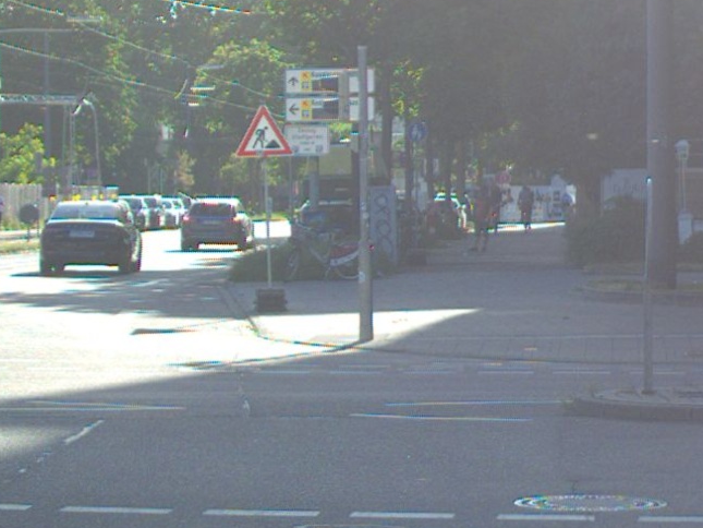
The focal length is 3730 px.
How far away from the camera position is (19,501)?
18.8 metres

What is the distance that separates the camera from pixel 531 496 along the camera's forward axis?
19388 mm

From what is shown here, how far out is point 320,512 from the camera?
18.5 meters

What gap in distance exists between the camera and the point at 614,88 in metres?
72.5
